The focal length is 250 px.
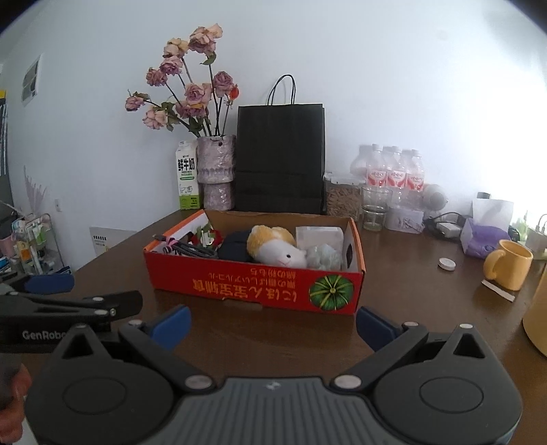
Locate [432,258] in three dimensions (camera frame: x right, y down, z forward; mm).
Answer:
(359, 25, 498)

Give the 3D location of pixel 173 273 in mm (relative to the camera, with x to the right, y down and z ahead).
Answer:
(-155, 41, 368)

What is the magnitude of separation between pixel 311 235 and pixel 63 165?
154.7 centimetres

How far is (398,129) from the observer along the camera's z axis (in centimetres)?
65.4

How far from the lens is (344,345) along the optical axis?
11.39 inches

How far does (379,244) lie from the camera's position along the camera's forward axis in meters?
0.56

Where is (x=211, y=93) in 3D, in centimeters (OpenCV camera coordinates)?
(-17.5, -42.2, 59.4)

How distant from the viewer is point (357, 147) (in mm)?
716

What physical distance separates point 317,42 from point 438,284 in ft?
2.48

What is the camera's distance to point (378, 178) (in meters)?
0.68

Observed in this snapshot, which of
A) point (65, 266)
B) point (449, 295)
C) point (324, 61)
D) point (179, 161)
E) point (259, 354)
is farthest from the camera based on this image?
point (65, 266)

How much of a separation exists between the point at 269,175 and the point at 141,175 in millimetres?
617

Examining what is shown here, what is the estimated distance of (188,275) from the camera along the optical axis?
0.36 metres

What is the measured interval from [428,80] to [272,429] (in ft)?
2.93

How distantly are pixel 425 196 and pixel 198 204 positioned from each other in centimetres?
74.1

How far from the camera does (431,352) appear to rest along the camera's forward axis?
0.241ft

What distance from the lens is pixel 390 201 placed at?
2.221 ft

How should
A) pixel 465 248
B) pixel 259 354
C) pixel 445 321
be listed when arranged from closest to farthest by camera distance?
pixel 259 354 < pixel 445 321 < pixel 465 248

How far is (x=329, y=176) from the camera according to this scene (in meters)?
0.70

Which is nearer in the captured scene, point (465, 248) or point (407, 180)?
point (465, 248)

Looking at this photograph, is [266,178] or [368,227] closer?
[368,227]

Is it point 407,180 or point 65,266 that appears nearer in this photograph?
point 407,180

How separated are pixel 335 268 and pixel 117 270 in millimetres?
425
